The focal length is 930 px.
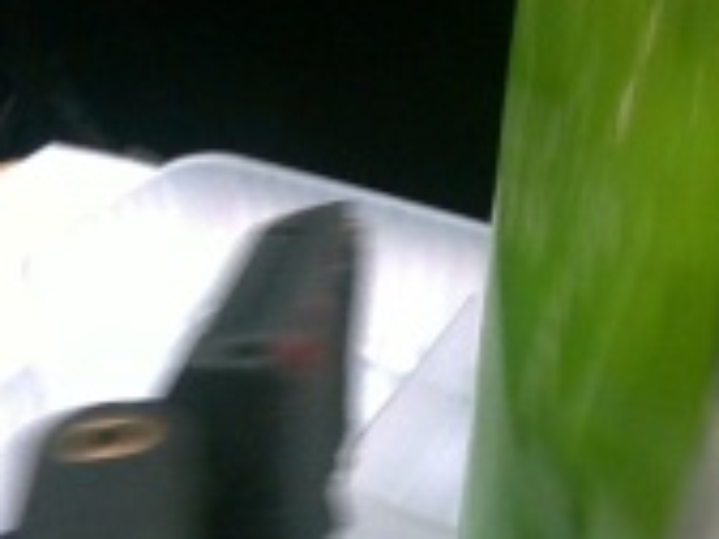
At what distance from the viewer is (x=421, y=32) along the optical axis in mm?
1132

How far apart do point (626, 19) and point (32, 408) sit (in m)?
0.403

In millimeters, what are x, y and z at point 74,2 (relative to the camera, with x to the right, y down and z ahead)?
(-416, -396, 1415)

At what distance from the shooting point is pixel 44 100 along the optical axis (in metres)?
1.520

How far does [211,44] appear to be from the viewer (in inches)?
52.14

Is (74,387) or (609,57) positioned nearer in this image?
(609,57)

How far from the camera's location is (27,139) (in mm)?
1580

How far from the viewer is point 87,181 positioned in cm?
65.3

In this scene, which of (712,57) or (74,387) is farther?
(74,387)

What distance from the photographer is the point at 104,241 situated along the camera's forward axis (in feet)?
1.471

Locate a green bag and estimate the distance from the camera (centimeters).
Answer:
(665, 168), 11.9 centimeters

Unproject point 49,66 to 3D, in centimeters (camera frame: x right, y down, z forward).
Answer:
(-47.7, -31.6, 149.4)

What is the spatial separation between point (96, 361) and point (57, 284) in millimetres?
54

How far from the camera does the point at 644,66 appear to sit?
11.7 cm

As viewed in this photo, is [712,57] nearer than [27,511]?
No

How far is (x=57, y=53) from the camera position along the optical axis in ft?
4.854
